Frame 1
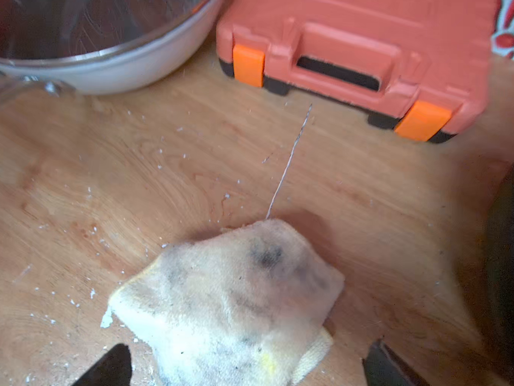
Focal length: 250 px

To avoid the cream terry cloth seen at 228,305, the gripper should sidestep right.
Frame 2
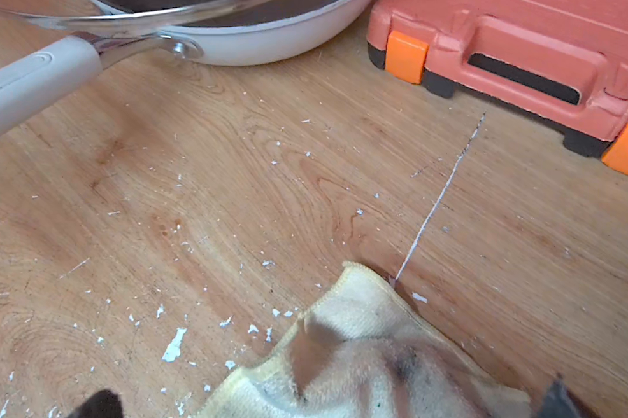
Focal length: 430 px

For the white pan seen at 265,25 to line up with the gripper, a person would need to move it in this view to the right.
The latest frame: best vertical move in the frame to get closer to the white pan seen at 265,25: up
